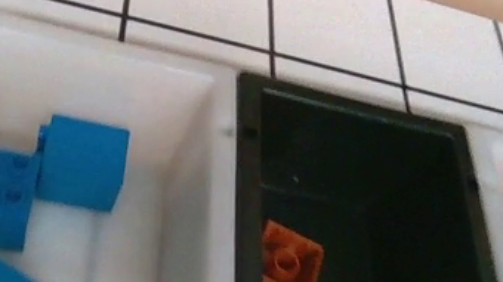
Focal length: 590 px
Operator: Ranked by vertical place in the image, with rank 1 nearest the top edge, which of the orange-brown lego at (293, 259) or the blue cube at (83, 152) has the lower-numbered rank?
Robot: the blue cube
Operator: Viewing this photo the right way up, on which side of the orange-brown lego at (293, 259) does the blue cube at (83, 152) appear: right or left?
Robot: left
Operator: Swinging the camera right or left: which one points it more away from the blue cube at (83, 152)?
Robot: right
